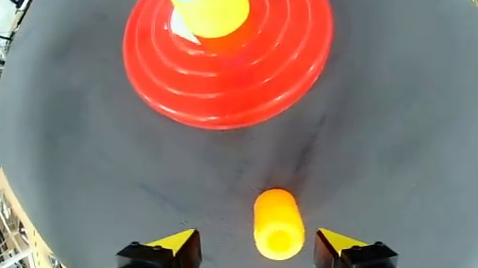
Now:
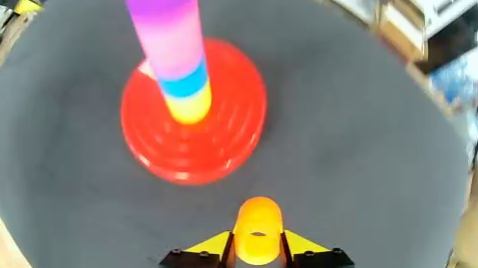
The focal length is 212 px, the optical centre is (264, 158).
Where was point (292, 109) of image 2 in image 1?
[366, 29]
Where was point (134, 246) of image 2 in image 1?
[155, 225]
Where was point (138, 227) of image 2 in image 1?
[158, 201]
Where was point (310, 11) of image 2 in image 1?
out of view
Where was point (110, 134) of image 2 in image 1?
[116, 83]
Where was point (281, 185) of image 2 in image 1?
[360, 133]
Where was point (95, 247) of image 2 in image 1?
[110, 228]
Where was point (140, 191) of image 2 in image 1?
[157, 151]
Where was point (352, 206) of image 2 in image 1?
[441, 167]
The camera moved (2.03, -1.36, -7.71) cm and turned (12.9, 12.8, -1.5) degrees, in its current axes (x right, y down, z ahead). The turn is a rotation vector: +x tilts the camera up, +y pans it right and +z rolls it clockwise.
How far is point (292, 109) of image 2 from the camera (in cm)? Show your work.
Match in image 1: (366, 29)
Lens distortion: too large to triangulate
Estimated depth ≈ 26.2 cm
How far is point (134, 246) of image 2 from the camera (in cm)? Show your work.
Match in image 1: (155, 225)
Lens distortion: too large to triangulate
Estimated depth ≈ 20.1 cm
